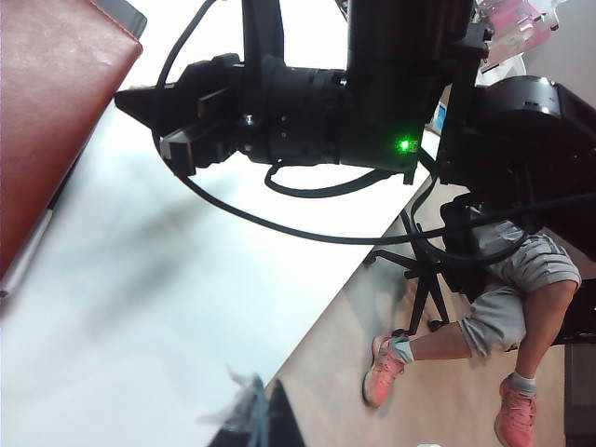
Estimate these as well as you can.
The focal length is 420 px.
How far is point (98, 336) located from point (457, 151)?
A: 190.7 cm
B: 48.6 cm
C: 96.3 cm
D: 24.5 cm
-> D
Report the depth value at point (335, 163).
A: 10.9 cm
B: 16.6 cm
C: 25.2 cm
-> C
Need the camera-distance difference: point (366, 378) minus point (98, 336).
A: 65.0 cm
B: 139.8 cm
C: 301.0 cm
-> B
